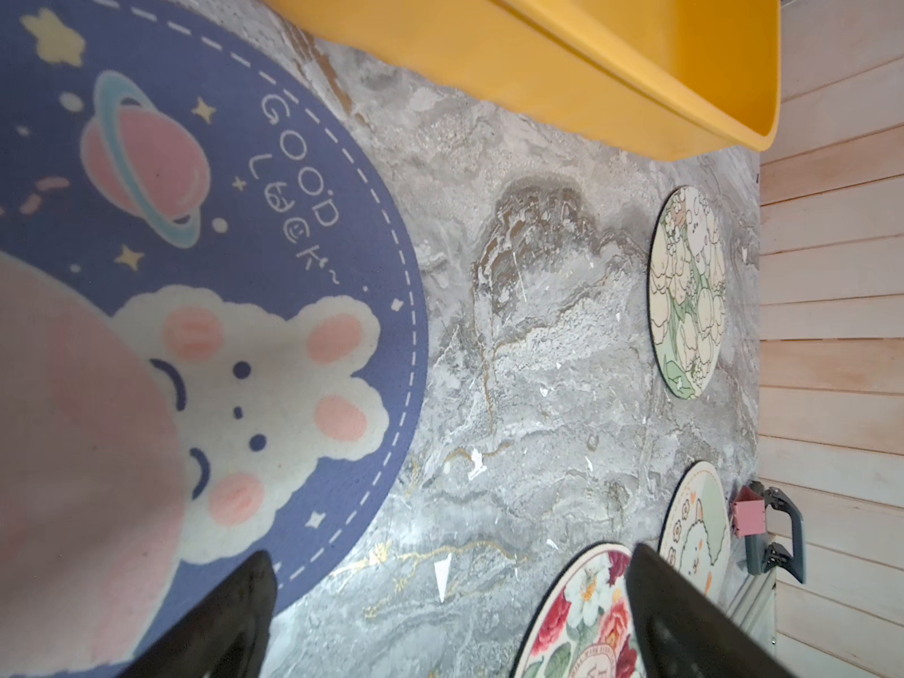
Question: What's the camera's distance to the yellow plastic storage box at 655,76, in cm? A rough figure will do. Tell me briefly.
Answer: That's 14 centimeters.

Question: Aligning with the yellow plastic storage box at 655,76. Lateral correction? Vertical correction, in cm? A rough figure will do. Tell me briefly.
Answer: That's 8 centimeters right and 11 centimeters up.

